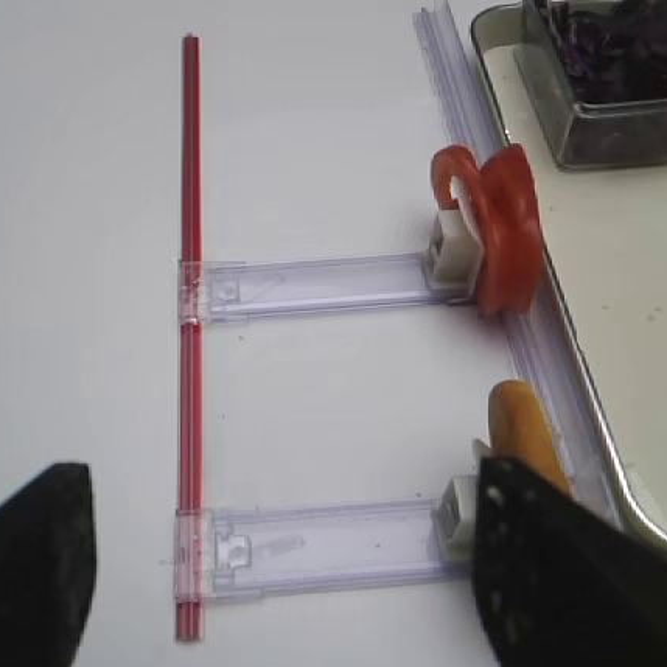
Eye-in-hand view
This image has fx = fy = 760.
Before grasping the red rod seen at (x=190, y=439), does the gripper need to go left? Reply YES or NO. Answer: YES.
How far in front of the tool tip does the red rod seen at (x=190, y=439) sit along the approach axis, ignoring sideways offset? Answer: About 21.6 centimeters.
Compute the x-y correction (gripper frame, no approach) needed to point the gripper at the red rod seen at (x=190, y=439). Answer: 4.1 centimeters to the left and 10.7 centimeters down.
